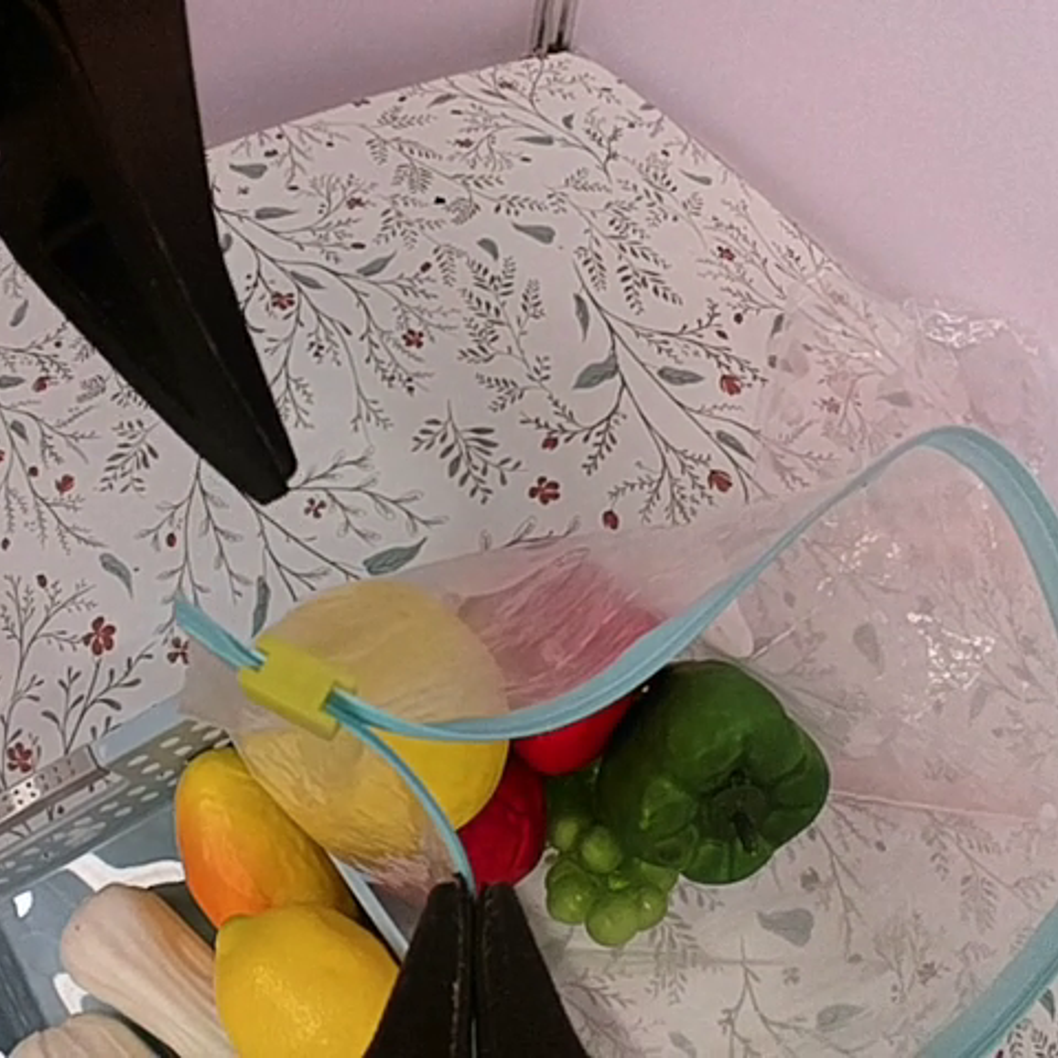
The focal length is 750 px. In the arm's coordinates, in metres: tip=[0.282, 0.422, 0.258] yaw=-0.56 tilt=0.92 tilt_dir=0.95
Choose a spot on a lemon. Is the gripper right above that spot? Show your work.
Lemon: at (305, 981)
Spot straight below the gripper: (430, 892)
Offset right in the image ~ -0.042 m
Offset up in the image ~ -0.030 m
Image right, in the arm's axes = (cos(yaw), sin(yaw)) = (cos(-0.56), sin(-0.56)) = (0.847, -0.531)
Image up, in the arm's axes = (-sin(yaw), cos(yaw)) = (0.531, 0.847)
Move = offset right * image right + offset up * image up = -0.042 * (0.847, -0.531) + (-0.030) * (0.531, 0.847) = (-0.052, -0.003) m
Target = tip + move = (0.282, 0.422) + (-0.052, -0.003) = (0.230, 0.419) m
Distance to move = sqrt((-0.052)**2 + (-0.003)**2) = 0.052 m
Lined up (within 0.02 m)? 0.052 >= 0.02, so no
